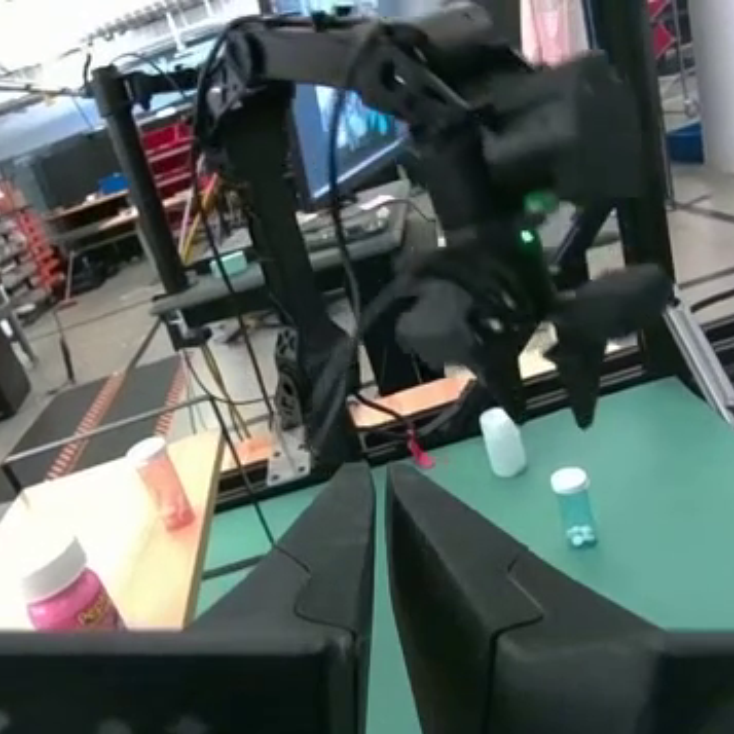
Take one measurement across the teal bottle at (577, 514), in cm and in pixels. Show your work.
True size ~ 6.6 cm
Edges: (565, 466), (585, 546)
Apparent size = sqrt((585 - 565)**2 + (546 - 466)**2) = 82 px
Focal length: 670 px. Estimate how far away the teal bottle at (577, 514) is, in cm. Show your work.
Depth = focal length * true size / apparent size = 670 * 6.6 / 82 = 53.9 cm
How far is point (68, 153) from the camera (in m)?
4.835
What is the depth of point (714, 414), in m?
0.627
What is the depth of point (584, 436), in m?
0.659
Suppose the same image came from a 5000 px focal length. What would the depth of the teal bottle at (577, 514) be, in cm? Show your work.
Depth = focal length * true size / apparent size = 5000 * 6.6 / 82 = 402.4 cm
